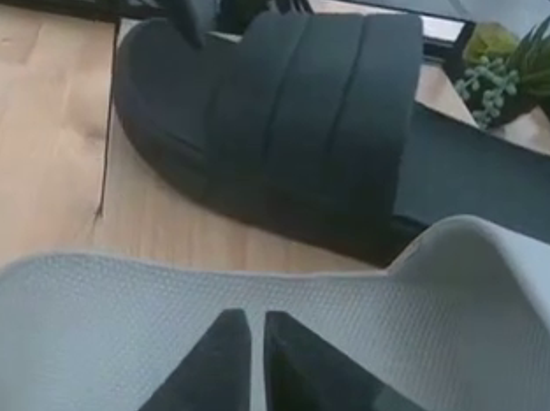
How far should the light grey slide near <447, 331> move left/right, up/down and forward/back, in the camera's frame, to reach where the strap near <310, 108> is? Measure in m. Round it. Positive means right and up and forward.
(-0.03, +0.07, +0.04)
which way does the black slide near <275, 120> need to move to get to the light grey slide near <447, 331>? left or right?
right
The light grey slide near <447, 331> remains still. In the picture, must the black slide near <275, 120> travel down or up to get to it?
down
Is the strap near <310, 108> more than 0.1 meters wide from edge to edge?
no
